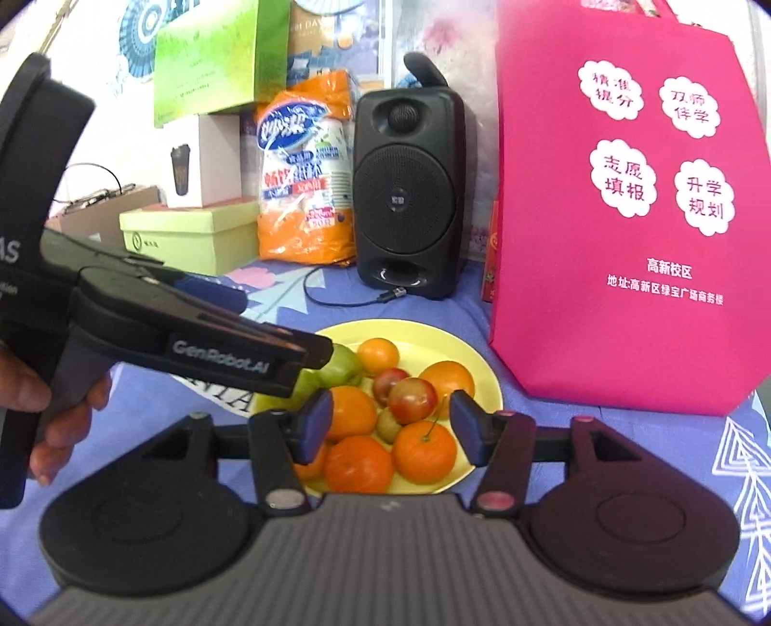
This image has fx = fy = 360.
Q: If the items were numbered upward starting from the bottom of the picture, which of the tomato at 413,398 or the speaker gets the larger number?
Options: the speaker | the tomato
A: the speaker
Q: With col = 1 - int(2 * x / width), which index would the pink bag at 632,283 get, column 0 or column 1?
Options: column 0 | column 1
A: column 0
